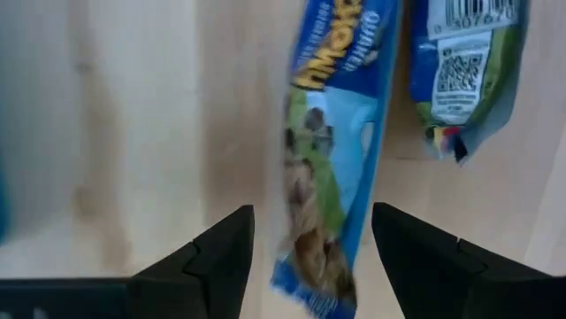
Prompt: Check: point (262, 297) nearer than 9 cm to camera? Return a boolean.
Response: false

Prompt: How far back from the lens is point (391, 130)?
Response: roughly 11.8 cm

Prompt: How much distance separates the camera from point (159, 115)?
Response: roughly 11.9 cm

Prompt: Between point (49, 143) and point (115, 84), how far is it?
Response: roughly 4.2 cm

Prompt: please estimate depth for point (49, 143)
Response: roughly 12.4 cm

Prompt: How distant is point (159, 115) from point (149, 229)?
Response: roughly 5.5 cm

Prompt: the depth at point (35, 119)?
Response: roughly 12.1 cm

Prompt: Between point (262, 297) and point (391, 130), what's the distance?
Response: roughly 10.2 cm

